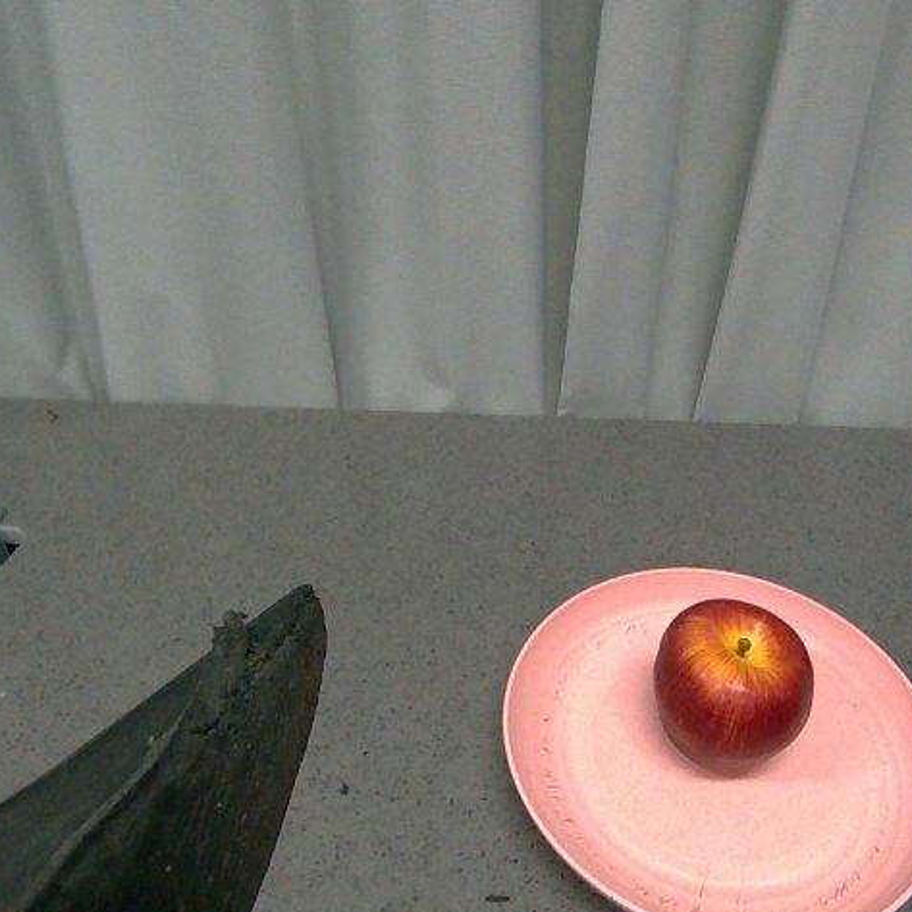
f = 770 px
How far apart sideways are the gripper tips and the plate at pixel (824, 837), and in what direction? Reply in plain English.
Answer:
The sideways correction needed to align the end effector with the plate at pixel (824, 837) is 4.5 in to the right.
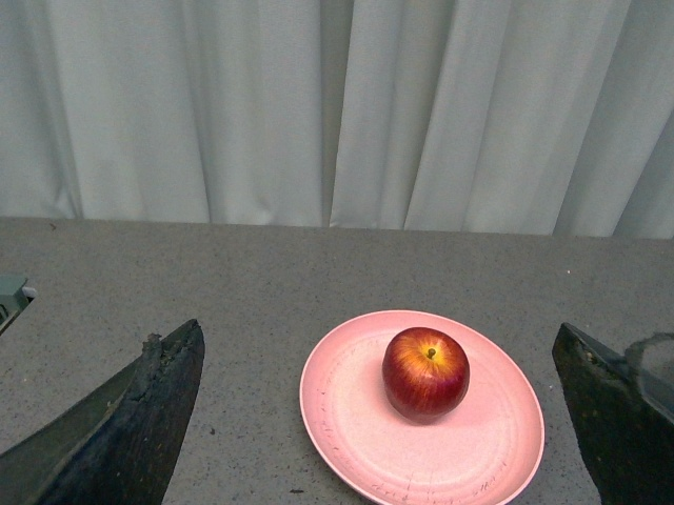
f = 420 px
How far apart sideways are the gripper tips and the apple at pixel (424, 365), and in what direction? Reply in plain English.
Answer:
The sideways correction needed to align the end effector with the apple at pixel (424, 365) is 2.6 in to the right.
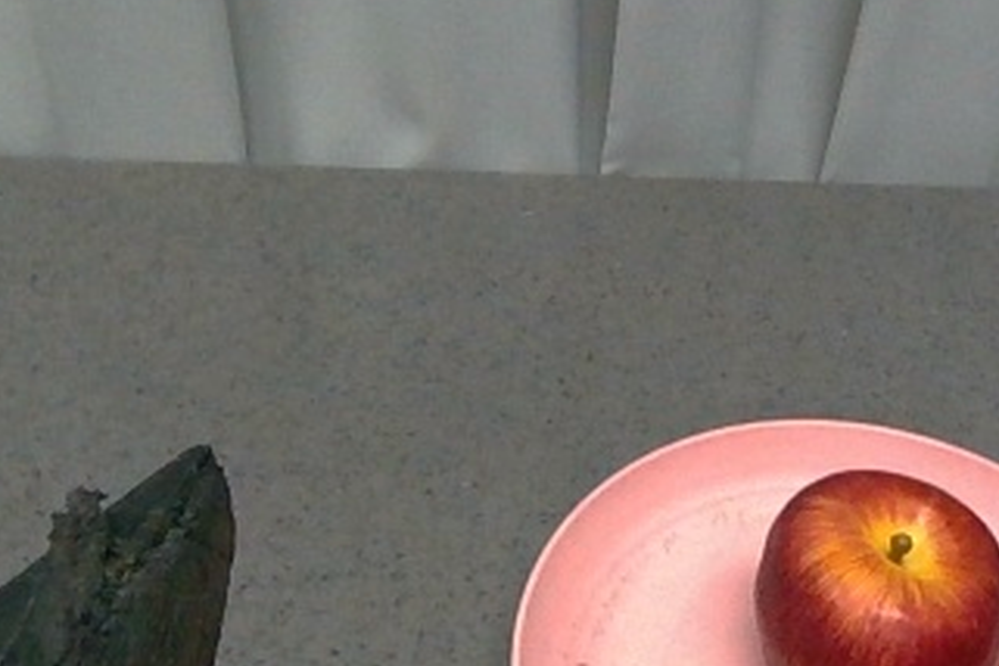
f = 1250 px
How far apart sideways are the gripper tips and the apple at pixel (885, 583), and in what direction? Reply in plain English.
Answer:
The sideways correction needed to align the end effector with the apple at pixel (885, 583) is 2.6 in to the right.
